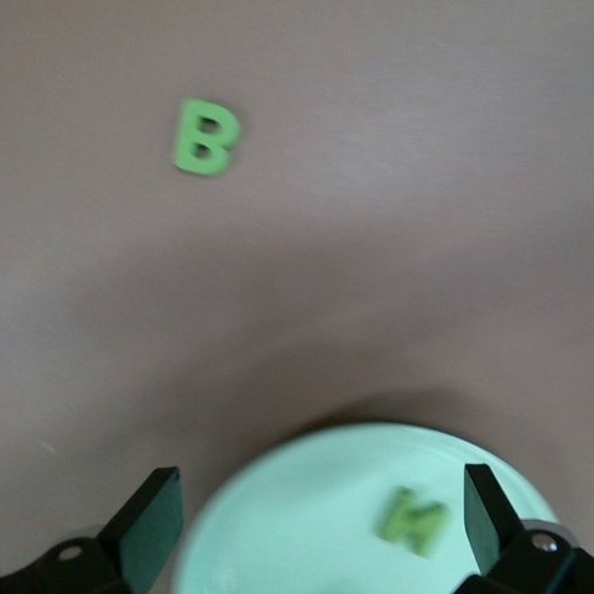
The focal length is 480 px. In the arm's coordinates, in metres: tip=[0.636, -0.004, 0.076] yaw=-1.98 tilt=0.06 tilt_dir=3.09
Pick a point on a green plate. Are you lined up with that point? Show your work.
Green plate: pixel (295, 526)
Spot straight below the gripper: (328, 389)
Offset right in the picture ≈ -0.019 m
Offset up in the picture ≈ -0.075 m
Picture right, in the arm's axes = (cos(yaw), sin(yaw)) = (cos(-1.98), sin(-1.98)) = (-0.398, -0.917)
Picture up, in the arm's axes = (-sin(yaw), cos(yaw)) = (0.917, -0.398)
Move = offset right · picture right + offset up · picture up = -0.019 · (-0.398, -0.917) + (-0.075) · (0.917, -0.398) = (-0.061, 0.047) m
Target = tip + move = (0.636, -0.004) + (-0.061, 0.047) = (0.575, 0.043) m
Distance to move = √((-0.061)² + 0.047²) = 0.077 m
Lined up (within 0.02 m)? 0.077 ≥ 0.02, so no
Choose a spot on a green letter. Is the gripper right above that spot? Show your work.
Green letter: pixel (201, 149)
Spot straight below the gripper: (328, 389)
Offset right in the picture ≈ -0.056 m
Offset up in the picture ≈ 0.119 m
Picture right, in the arm's axes = (cos(yaw), sin(yaw)) = (cos(-1.98), sin(-1.98)) = (-0.398, -0.917)
Picture up, in the arm's axes = (-sin(yaw), cos(yaw)) = (0.917, -0.398)
Move = offset right · picture right + offset up · picture up = -0.056 · (-0.398, -0.917) + 0.119 · (0.917, -0.398) = (0.131, 0.004) m
Target = tip + move = (0.636, -0.004) + (0.131, 0.004) = (0.767, 0.000) m
Distance to move = √(0.131² + 0.004²) = 0.131 m
Lined up (within 0.02 m)? 0.131 ≥ 0.02, so no
